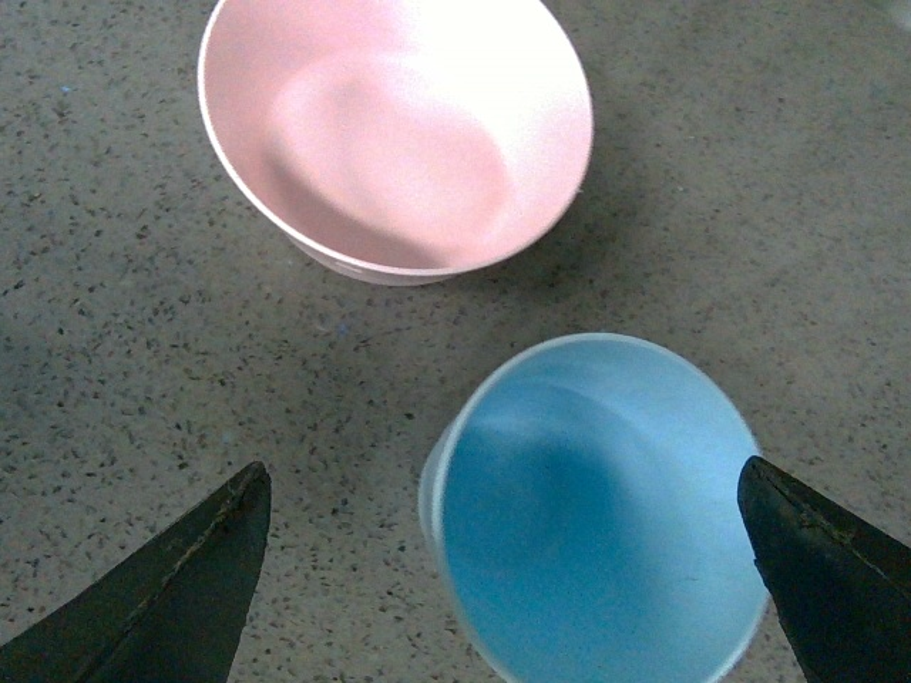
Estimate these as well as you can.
How far do I shift left or right to line up with the pink bowl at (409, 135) (inches)?

left: 1.0

Up or down, and how much, to bring the fingers in line with the pink bowl in the wrist camera picture (inches)?

up: 1.3

What's the approach distance from the fingertips to the pink bowl (inches)?

6.0

